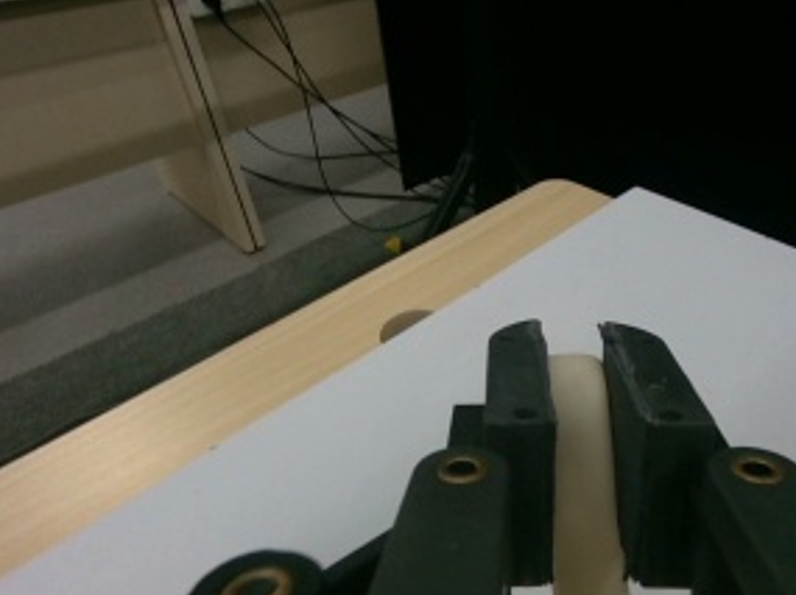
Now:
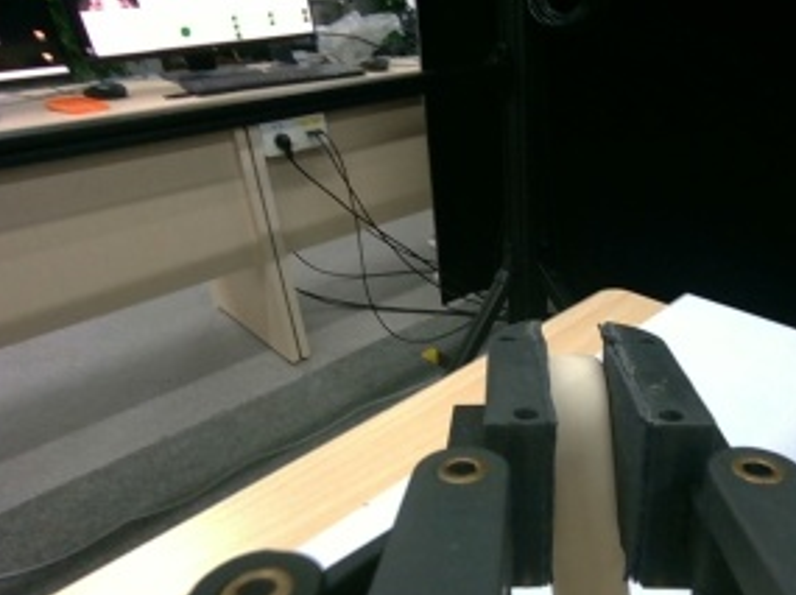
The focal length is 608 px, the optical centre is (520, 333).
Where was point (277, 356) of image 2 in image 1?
[231, 245]
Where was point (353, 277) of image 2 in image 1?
[309, 159]
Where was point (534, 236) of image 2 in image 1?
[499, 114]
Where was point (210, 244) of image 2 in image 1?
[139, 121]
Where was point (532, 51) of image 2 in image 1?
out of view
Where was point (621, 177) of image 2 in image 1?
[593, 46]
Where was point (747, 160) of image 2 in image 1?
[732, 26]
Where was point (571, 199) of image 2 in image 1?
[539, 72]
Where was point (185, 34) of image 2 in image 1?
out of view
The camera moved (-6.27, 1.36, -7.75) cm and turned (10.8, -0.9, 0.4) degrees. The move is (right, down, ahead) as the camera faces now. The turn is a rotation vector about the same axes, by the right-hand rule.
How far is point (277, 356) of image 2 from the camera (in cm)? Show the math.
In image 1: (231, 245)
Lens distortion: small
Without the rotation = (231, 245) rotated by (-10.8, 0.9, -0.4) degrees = (245, 362)
Shift in x = 245 − 277 = -32 px
Pixels from centre = 245 − 520 = -275 px
Depth = (focal length × move right − pixels from centre × move ahead) / shift = (608 × (-6.27) − (-275) × (-7.75)) / (-32) = (-3812.16 − 2131.25) / (-32) = -5943.41 / (-32) = 185.7 cm
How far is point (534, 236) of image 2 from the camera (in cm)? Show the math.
In image 1: (499, 114)
Lens distortion: small
Without the rotation = (499, 114) rotated by (-10.8, 0.9, -0.4) degrees = (508, 237)
Shift in x = 508 − 534 = -26 px
Pixels from centre = 508 − 520 = -12 px
Depth = (focal length × move right − pixels from centre × move ahead) / shift = (608 × (-6.27) − (-12) × (-7.75)) / (-26) = (-3812.16 − 93) / (-26) = -3905.16 / (-26) = 150.2 cm
